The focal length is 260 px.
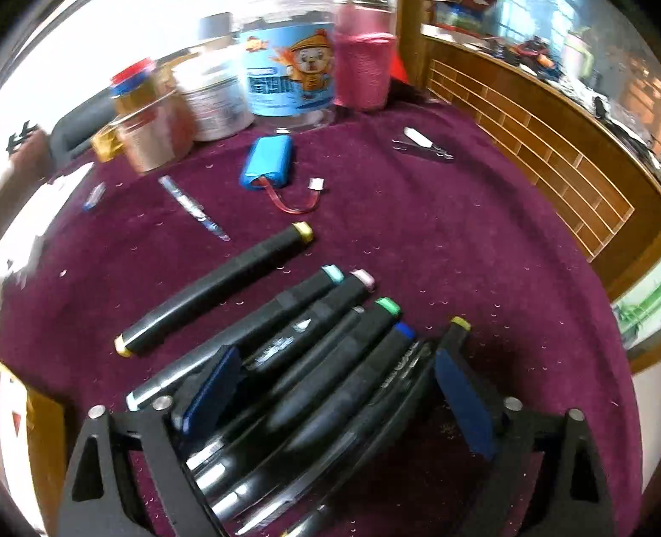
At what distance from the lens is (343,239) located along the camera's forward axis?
173 millimetres

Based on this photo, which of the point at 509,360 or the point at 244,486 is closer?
the point at 244,486

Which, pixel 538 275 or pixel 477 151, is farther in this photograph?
pixel 477 151

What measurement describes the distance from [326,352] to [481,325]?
0.096 metres

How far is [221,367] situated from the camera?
87 millimetres

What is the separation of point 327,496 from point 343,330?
0.282 feet

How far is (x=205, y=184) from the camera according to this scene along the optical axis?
0.211 m

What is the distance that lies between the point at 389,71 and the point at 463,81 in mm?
744

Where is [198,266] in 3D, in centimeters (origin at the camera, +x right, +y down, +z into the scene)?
(-9.3, -0.2, 16.7)

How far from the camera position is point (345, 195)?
19.5cm

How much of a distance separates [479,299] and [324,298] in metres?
0.099

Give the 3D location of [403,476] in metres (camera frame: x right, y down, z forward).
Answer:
(0.036, 0.104, 0.097)

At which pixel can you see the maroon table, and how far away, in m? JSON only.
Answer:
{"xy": [461, 246], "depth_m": 0.169}

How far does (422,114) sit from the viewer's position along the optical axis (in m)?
0.251

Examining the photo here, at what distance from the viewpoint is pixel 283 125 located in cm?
24.8

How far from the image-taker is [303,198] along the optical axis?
194 millimetres

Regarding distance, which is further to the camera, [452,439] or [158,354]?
[158,354]

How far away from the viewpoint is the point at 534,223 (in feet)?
0.564
